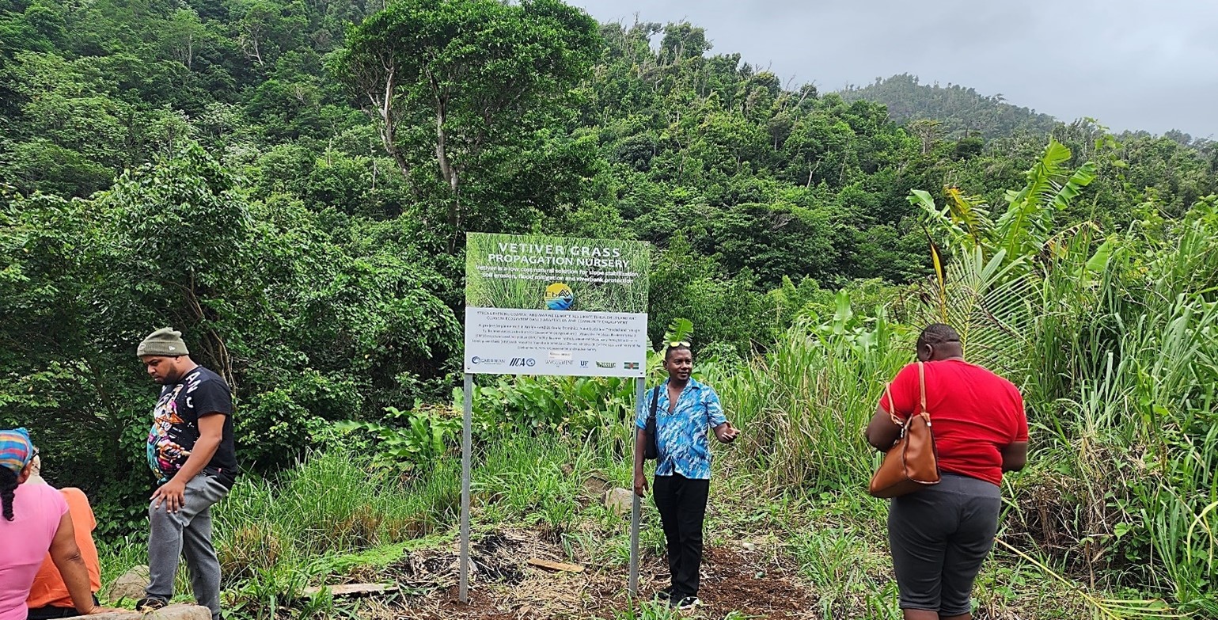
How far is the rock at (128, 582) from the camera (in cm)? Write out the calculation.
Endpoints: (111, 583), (148, 582)
Actual size: about 21.9 cm
Size in pixels = sqrt((148 - 111)^2 + (583 - 582)^2) = 37 px
Focal length: about 690 px
Distance = focal length * actual size / size in pixels = 690 * 21.9 / 37 = 408.4 cm
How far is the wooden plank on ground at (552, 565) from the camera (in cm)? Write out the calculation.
Endpoints: (527, 562), (584, 570)
Actual size: about 36.0 cm
Size in pixels = sqrt((584 - 527)^2 + (570 - 562)^2) = 58 px
Distance = focal length * actual size / size in pixels = 690 * 36.0 / 58 = 428.3 cm
